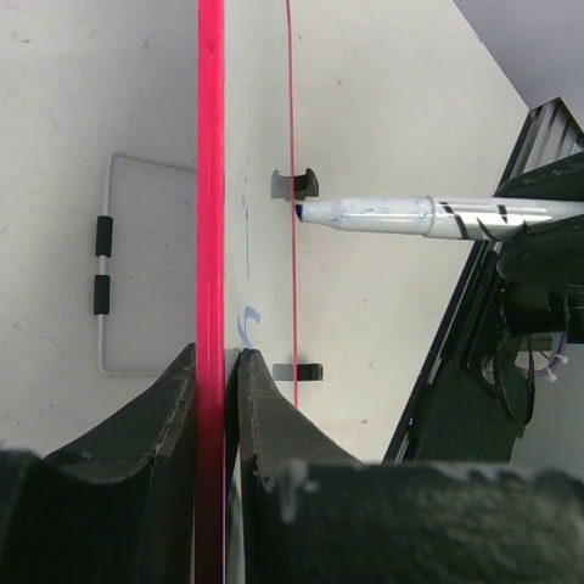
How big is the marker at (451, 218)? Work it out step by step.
Real size ≈ 5.8 cm
Edge pixels: (298, 216), (551, 220)
Apparent size = √((551 - 298)² + (220 - 216)²) = 253 px
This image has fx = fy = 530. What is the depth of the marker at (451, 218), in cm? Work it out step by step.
Distance = focal length · real size / apparent size = 530 · 5.8 / 253 = 12.2 cm
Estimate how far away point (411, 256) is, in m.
0.510
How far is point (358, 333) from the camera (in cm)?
46.4
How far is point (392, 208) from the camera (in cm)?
12.2
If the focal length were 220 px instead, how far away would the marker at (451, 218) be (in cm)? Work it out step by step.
Distance = focal length · real size / apparent size = 220 · 5.8 / 253 = 5.0 cm
